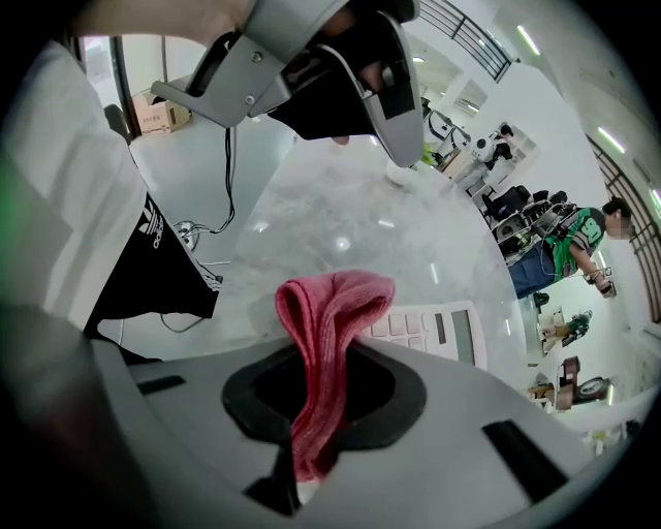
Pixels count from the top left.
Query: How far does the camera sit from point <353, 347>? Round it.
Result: 8 cm.
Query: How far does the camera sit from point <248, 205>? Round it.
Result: 109 cm.
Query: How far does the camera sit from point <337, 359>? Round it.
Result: 8 cm.
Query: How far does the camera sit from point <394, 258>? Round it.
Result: 18 cm.
